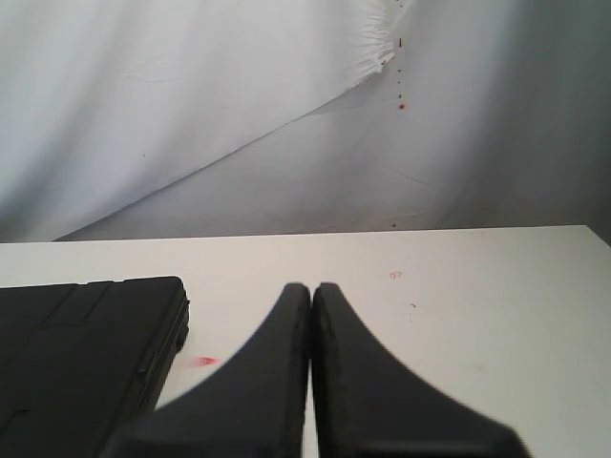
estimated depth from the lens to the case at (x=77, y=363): 380 mm
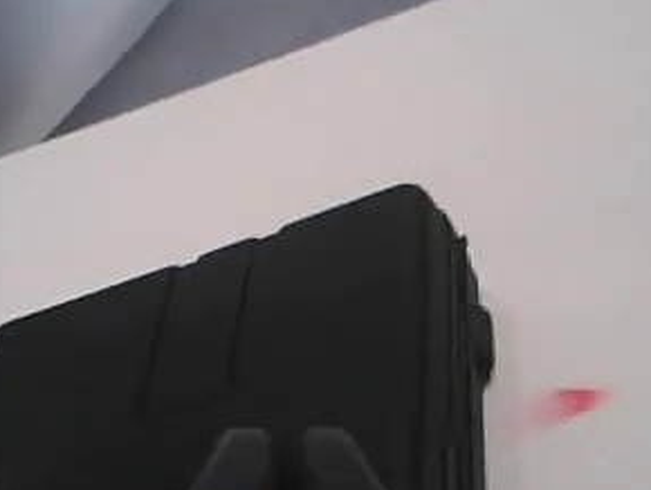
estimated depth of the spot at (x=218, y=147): 610 mm
